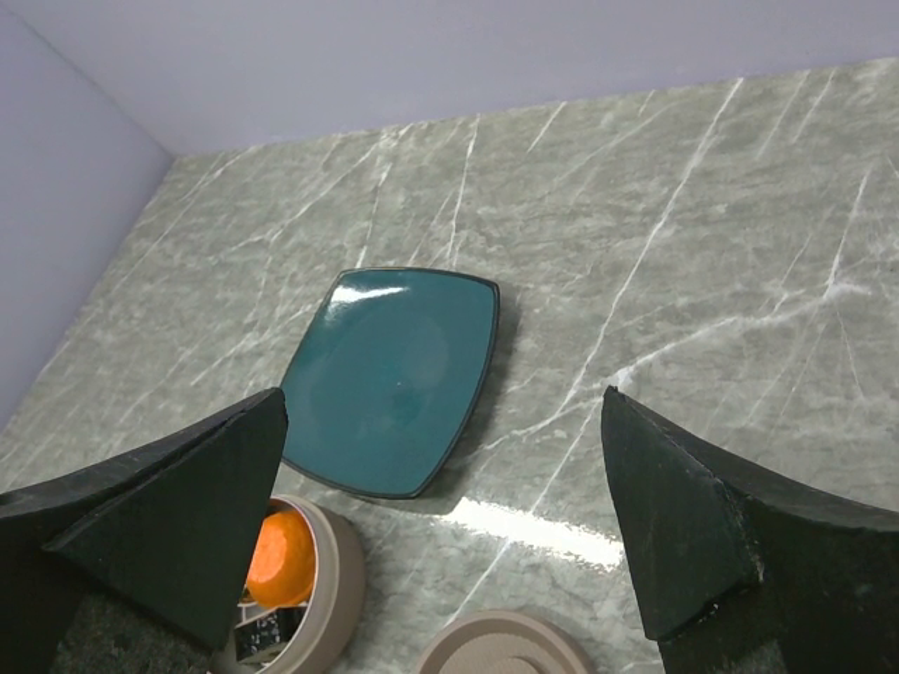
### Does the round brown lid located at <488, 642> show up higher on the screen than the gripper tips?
no

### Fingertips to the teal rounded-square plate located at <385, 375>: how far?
293 millimeters

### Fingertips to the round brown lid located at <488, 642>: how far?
226 millimeters

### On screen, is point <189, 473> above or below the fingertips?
below

